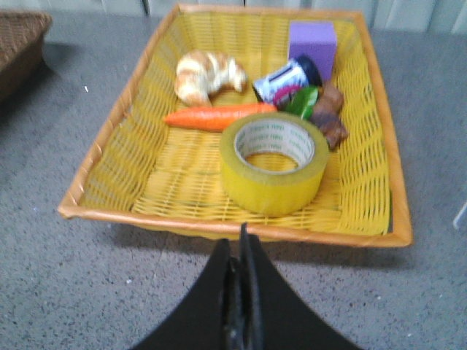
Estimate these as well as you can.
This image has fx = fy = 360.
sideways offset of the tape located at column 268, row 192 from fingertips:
3.0 centimetres to the right
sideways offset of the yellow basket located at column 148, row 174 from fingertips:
9.6 centimetres to the left
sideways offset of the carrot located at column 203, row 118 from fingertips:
3.9 centimetres to the left
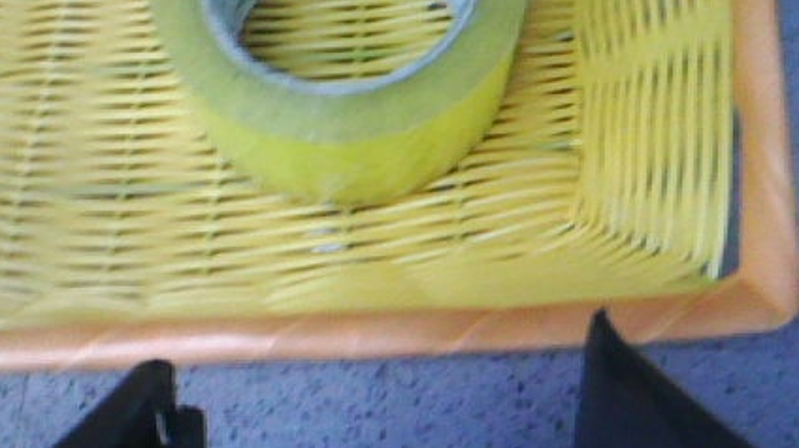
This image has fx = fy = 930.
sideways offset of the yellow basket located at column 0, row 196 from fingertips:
12.0 centimetres to the left
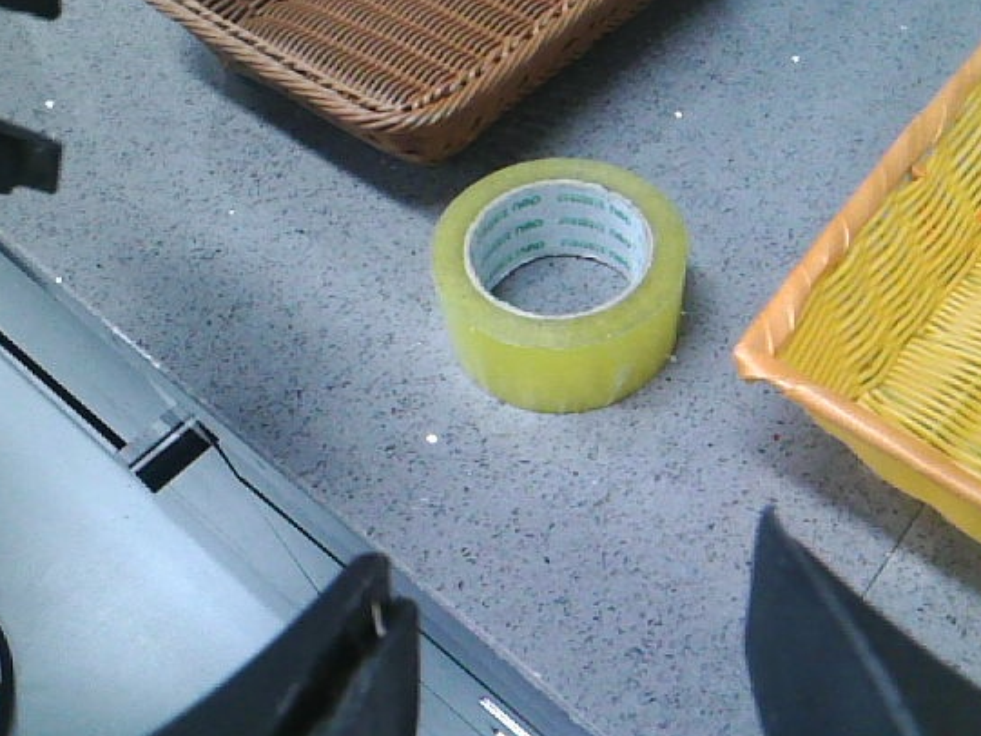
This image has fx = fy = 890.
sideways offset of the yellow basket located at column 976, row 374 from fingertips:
16.9 centimetres to the right
